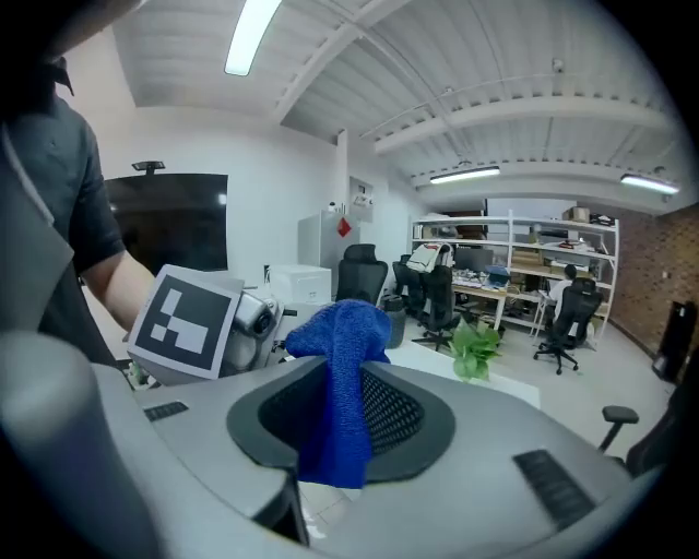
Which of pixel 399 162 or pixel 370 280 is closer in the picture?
pixel 370 280

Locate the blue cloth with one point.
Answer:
(338, 329)

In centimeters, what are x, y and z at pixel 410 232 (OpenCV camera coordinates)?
(137.8, -94.1, 334.7)

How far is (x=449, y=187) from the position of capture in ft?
9.758

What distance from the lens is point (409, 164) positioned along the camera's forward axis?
2.688 m

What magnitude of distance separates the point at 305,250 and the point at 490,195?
3727 mm

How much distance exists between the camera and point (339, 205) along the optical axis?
2.038 metres

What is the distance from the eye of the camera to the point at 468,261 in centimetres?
223.0

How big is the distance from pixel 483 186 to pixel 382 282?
3227mm

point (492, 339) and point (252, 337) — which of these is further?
point (492, 339)

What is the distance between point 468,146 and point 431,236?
1.734m

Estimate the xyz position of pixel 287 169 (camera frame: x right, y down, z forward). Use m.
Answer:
(-0.658, -1.204, 1.629)

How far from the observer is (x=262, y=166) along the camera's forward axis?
4.756 feet

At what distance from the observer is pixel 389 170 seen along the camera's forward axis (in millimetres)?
2730

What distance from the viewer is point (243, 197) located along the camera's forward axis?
1.401 metres

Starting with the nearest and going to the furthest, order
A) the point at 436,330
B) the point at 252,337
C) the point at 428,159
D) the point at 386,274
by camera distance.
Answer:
the point at 252,337 → the point at 386,274 → the point at 436,330 → the point at 428,159

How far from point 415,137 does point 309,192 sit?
153.3cm

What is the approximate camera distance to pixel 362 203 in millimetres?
2148
